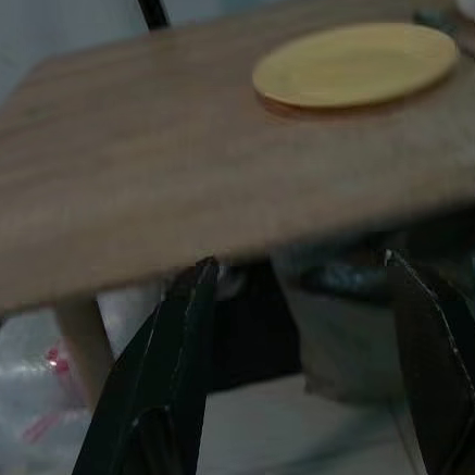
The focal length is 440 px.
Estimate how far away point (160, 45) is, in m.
0.764
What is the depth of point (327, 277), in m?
0.622
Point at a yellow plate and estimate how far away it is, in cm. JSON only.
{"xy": [391, 72], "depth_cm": 41.0}
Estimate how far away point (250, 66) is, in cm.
51.0
